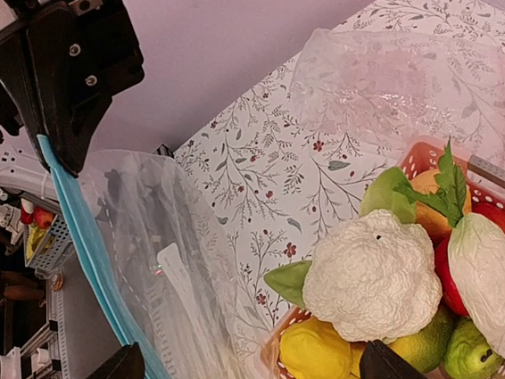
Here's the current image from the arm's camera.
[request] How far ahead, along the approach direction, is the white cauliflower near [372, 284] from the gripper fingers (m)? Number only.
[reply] 0.092
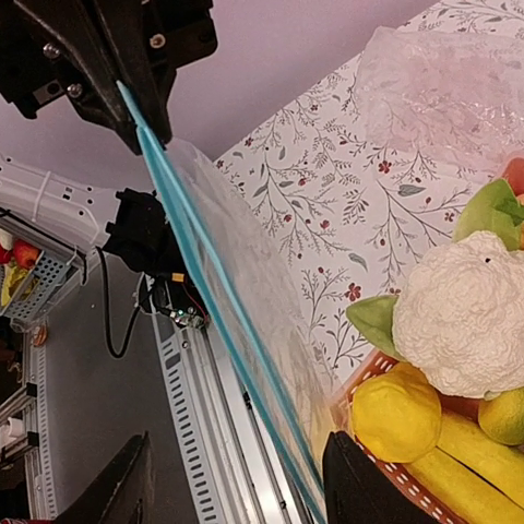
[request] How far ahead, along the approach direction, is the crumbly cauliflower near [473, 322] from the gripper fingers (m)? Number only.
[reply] 0.084
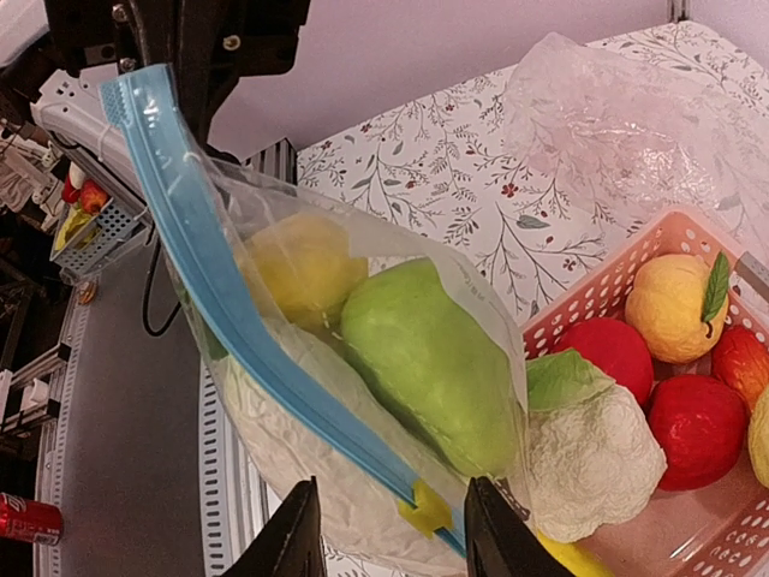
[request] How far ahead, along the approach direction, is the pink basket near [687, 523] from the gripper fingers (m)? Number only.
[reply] 0.046
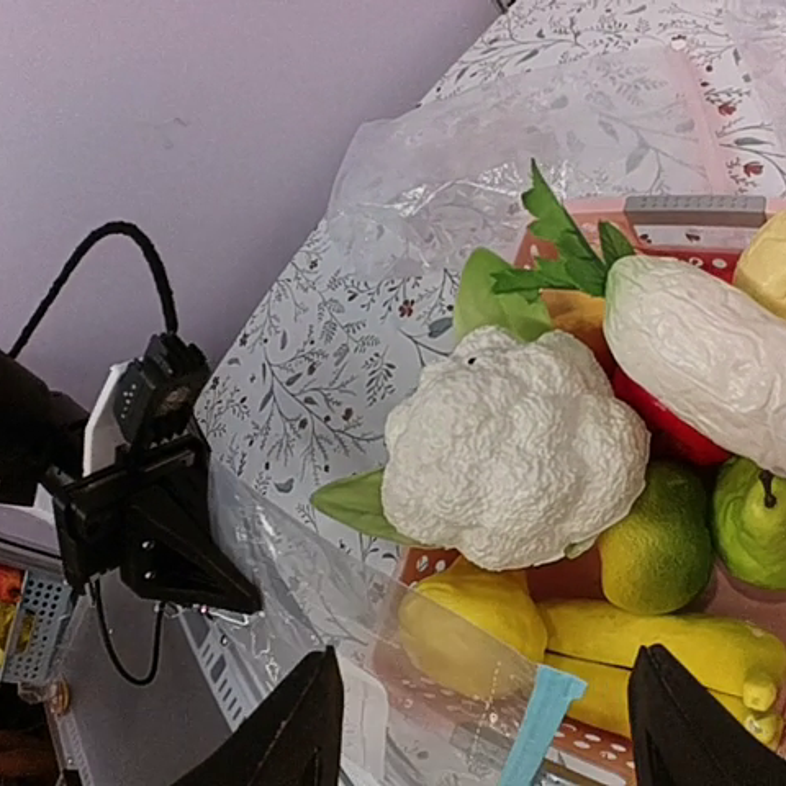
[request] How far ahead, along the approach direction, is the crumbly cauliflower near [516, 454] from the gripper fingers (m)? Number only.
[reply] 0.116
